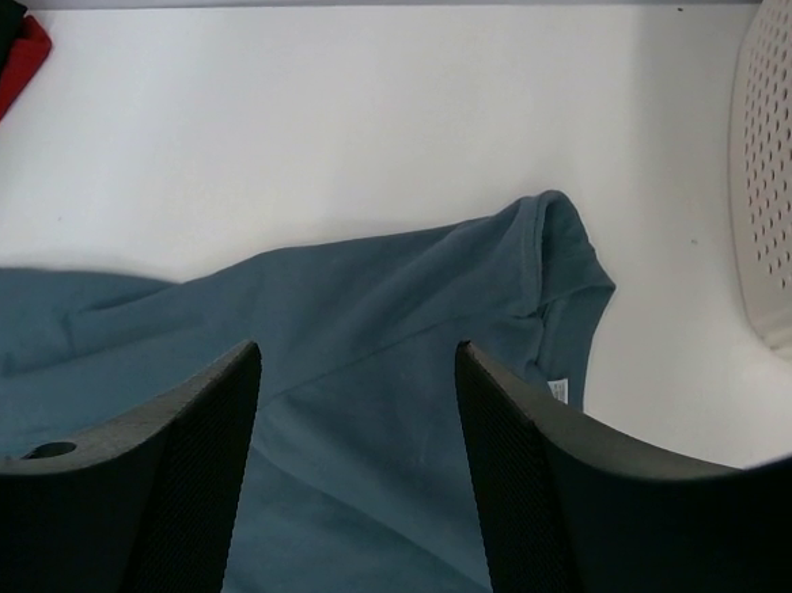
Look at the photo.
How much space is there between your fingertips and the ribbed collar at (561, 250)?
About 22.4 cm straight-line.
